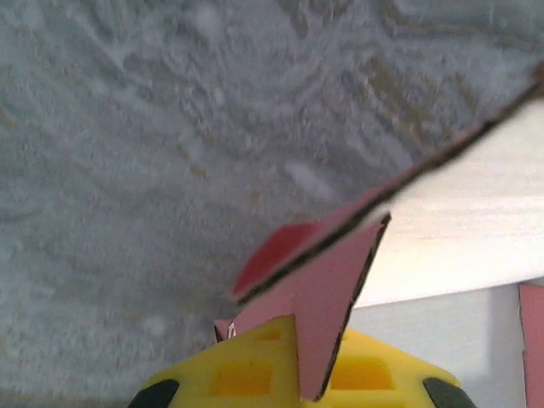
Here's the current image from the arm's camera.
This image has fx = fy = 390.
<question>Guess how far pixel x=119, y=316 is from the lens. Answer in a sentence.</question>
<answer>Pixel x=119, y=316 appears at a camera distance of 19.8 centimeters.</answer>
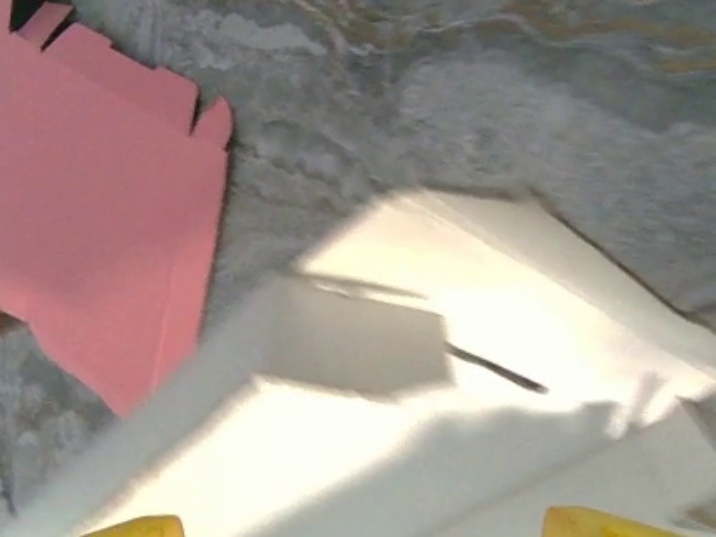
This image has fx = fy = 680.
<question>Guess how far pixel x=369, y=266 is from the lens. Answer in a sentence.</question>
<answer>Pixel x=369, y=266 appears at a camera distance of 13.4 centimeters.</answer>
